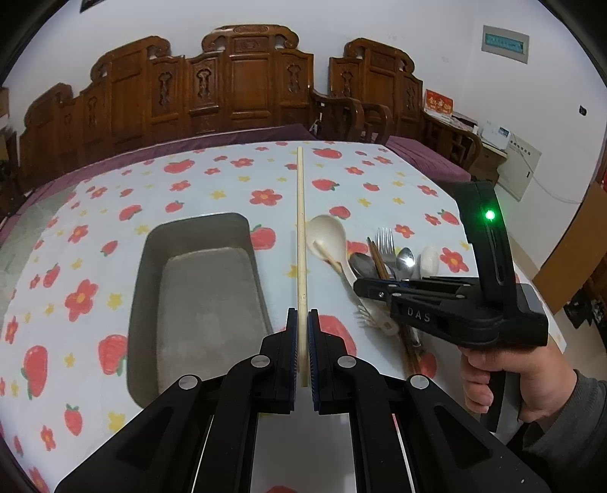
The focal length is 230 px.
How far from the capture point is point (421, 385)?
61mm

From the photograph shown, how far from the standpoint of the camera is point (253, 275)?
0.873 ft

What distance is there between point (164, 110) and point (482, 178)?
203.2cm

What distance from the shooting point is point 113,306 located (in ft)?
0.69

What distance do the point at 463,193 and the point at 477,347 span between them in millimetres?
97

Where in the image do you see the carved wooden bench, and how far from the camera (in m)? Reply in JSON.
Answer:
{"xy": [235, 83], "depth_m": 0.937}

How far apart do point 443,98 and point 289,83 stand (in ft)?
3.77

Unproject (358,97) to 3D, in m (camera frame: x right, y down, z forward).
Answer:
(0.336, -0.970, 1.141)

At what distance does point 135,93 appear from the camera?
2.510ft

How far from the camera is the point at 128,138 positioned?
878 mm

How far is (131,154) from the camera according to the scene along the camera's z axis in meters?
0.85

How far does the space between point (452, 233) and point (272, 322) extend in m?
0.36

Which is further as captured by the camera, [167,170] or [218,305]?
[167,170]

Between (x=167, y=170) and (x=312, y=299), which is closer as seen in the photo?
(x=312, y=299)

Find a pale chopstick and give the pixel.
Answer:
[301,243]

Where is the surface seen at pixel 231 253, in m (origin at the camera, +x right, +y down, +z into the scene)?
(-0.091, -0.006, 0.286)

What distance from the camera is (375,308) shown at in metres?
0.23

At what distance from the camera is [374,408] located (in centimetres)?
5.4

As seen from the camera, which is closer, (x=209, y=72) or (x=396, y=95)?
(x=209, y=72)
